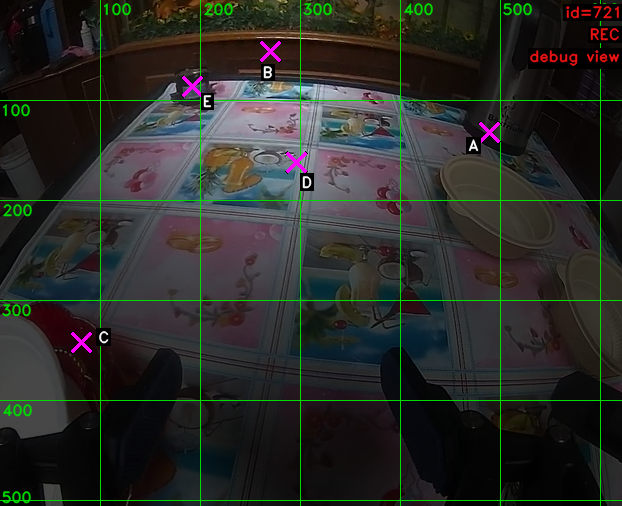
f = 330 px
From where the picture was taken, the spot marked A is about 18.4 inches away.
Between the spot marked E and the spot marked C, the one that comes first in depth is the spot marked C.
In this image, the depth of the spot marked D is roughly 15.3 inches.
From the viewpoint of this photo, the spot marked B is 42.6 inches away.
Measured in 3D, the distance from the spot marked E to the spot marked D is 10.2 inches.
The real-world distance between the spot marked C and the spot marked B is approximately 48.0 inches.
